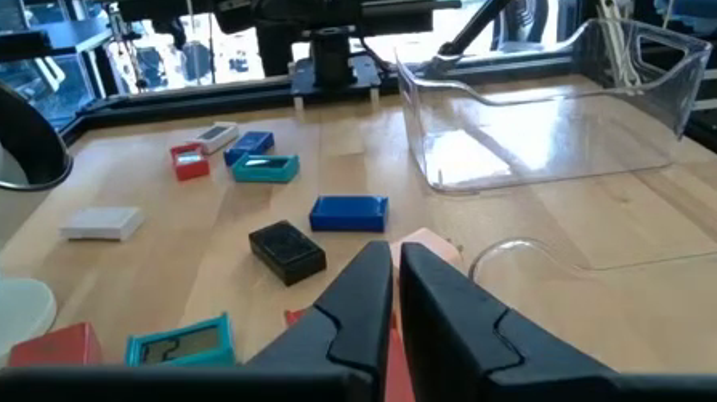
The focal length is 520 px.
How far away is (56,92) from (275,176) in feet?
9.728

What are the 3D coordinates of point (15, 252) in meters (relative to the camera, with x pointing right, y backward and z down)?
(-0.304, -0.450, 0.045)

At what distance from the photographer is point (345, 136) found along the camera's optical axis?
61.8 centimetres

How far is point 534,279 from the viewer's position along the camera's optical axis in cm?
35.9

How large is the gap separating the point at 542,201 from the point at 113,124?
605mm

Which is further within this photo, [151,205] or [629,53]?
[629,53]

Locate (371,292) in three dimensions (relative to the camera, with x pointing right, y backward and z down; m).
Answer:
(0.002, -0.081, 0.014)

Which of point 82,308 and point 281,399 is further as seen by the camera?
point 82,308

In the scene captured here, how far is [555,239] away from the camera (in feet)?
1.305

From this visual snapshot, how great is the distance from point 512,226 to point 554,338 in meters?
0.364

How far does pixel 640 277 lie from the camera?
351 millimetres

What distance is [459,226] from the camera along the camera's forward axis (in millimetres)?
425

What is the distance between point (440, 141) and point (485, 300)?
1.285ft

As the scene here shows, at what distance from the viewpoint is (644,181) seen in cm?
46.2

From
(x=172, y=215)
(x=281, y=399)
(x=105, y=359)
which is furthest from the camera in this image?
(x=172, y=215)

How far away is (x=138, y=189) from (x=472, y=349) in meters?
0.539

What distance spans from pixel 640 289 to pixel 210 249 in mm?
317

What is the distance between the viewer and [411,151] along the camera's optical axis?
1.848ft

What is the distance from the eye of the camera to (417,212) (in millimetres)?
452

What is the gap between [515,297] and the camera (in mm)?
346

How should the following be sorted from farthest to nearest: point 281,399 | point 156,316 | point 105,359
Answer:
point 156,316, point 105,359, point 281,399

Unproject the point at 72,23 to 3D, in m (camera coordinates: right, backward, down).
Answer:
(-1.290, -2.253, -0.804)

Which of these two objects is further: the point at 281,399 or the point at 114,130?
the point at 114,130
